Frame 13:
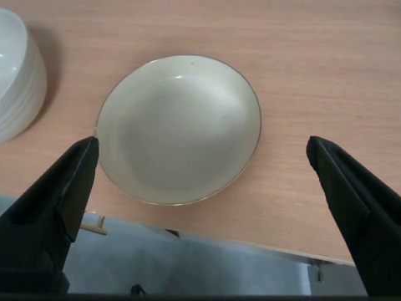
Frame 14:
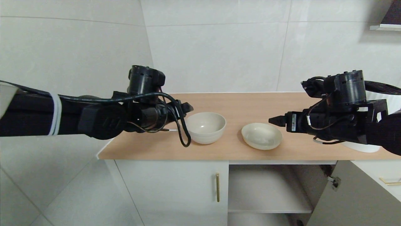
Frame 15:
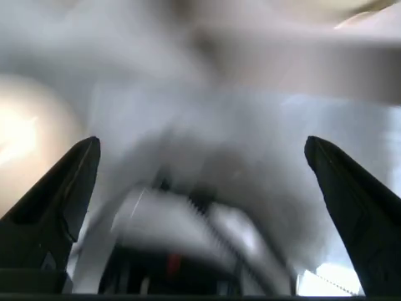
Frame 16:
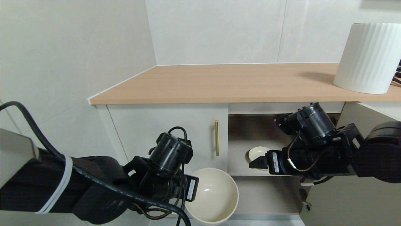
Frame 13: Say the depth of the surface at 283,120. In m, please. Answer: 0.279
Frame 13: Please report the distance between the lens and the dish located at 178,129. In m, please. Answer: 0.294
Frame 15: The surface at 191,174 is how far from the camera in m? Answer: 0.787
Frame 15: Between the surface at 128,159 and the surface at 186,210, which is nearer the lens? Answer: surface at 186,210
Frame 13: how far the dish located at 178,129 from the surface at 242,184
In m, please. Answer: 0.090
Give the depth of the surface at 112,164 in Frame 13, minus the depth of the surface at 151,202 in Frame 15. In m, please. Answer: -0.292
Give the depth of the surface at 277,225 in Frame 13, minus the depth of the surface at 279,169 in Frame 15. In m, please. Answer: -0.490
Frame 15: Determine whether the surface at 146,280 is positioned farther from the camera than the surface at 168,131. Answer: No.
